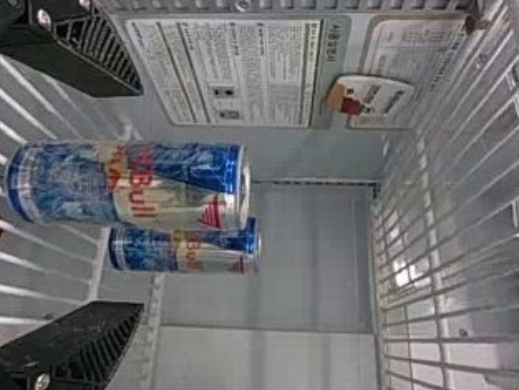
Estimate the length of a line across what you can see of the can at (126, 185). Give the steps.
Actual size ≈ 4.7 cm
Edge pixels: (126, 226), (128, 144)
Size in the image = √((128 - 126)² + (226 - 144)²) = 82 px
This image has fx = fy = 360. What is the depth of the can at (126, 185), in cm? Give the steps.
Distance from the camera = focal length × actual size / size in the image = 360 × 4.7 / 82 = 20.6 cm
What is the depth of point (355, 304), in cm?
46.5
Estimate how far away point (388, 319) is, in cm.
41.5
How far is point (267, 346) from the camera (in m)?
0.434
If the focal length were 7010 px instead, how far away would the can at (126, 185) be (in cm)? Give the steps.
Distance from the camera = focal length × actual size / size in the image = 7010 × 4.7 / 82 = 401.8 cm
